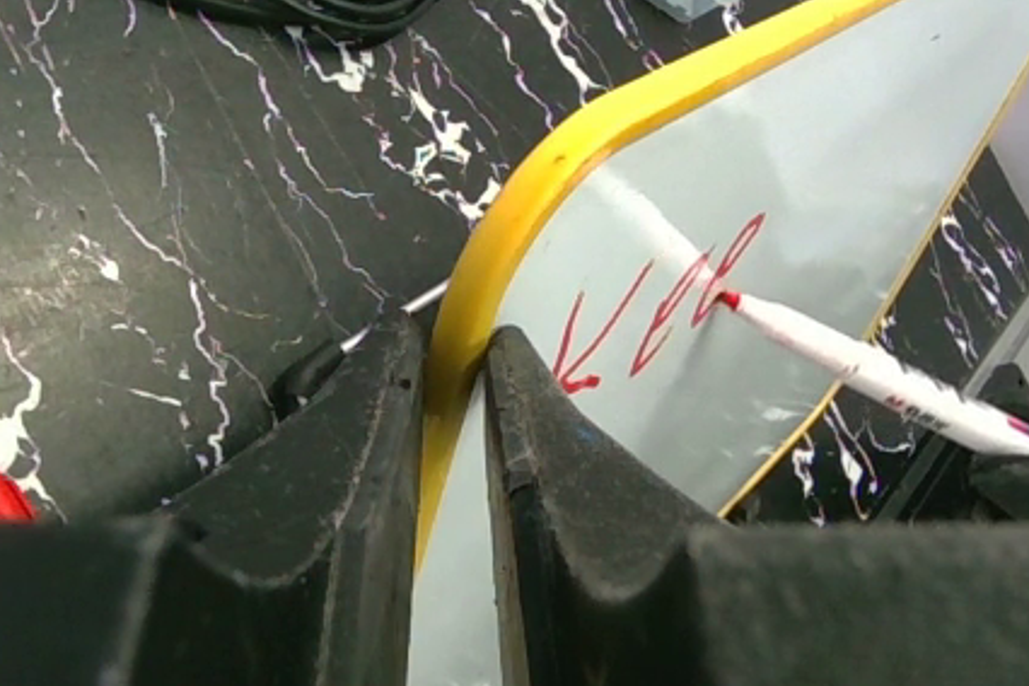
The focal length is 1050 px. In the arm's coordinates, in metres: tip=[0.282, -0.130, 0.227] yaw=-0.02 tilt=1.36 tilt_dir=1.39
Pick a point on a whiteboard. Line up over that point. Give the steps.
Whiteboard: at (887, 80)
Spot straight below the gripper: (449, 335)
Offset right in the image ≈ 0.114 m
Offset up in the image ≈ 0.079 m
Image right, in the arm's axes = (cos(yaw), sin(yaw)) = (cos(-0.02), sin(-0.02)) = (1.000, -0.020)
Image up, in the arm's axes = (-sin(yaw), cos(yaw)) = (0.020, 1.000)
Move = offset right × image right + offset up × image up = 0.114 × (1.000, -0.020) + 0.079 × (0.020, 1.000) = (0.116, 0.077) m
New position = tip + move = (0.282, -0.130) + (0.116, 0.077) = (0.398, -0.053) m
Distance to move = √(0.116² + 0.077²) = 0.139 m
Lined up to begin with (within 0.02 m)? 0.139 ≥ 0.02, so no
